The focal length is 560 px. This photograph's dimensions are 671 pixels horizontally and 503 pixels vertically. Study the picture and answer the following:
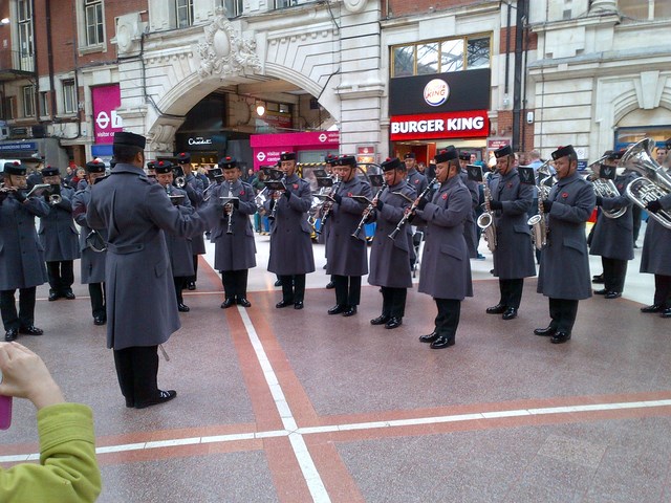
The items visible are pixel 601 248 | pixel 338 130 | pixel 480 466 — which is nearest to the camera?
pixel 480 466

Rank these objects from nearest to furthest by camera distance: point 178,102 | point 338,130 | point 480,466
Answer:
point 480,466, point 338,130, point 178,102

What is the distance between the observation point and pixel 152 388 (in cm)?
428

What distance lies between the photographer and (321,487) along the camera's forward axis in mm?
3123

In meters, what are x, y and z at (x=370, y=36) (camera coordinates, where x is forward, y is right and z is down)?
(17.14, 1.08, -6.62)

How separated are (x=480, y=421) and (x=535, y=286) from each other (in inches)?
197

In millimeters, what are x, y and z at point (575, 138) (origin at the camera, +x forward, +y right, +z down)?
(14469, 6218, -2925)

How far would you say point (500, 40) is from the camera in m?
15.3

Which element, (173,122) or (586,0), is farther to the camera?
(173,122)

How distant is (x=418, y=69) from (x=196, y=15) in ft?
29.5

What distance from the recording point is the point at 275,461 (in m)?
3.42

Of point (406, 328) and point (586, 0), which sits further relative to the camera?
point (586, 0)

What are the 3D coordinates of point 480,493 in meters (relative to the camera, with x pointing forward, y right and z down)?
(3.05, 0.79, 1.32)

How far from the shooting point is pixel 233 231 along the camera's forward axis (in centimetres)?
732

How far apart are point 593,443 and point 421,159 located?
1520 cm

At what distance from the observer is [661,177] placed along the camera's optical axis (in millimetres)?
6293

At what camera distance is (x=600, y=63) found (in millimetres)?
13742

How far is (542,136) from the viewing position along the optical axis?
14891mm

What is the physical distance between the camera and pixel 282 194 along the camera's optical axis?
7.21 meters

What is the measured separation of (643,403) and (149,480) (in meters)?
3.53

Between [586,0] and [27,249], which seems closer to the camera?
[27,249]

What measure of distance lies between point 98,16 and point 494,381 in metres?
25.4

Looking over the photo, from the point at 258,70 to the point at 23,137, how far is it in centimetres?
1443
